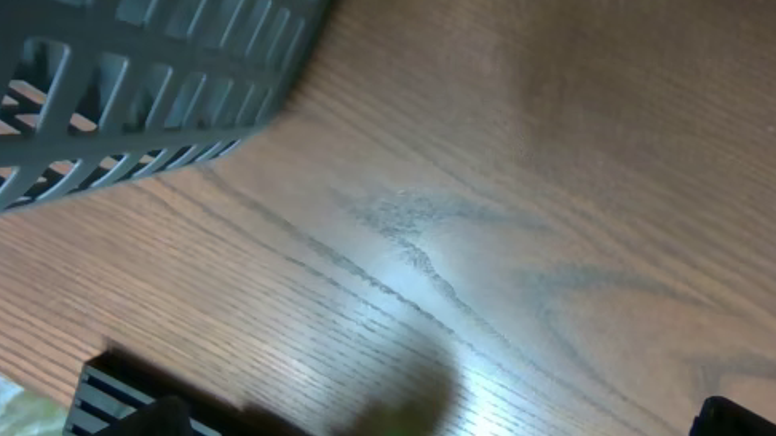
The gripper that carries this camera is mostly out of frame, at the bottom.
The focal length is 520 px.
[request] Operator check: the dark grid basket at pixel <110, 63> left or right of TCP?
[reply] Left
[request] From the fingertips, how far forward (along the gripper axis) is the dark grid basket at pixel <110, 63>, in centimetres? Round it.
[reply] 9 cm
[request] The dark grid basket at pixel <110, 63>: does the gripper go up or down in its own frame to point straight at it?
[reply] Up
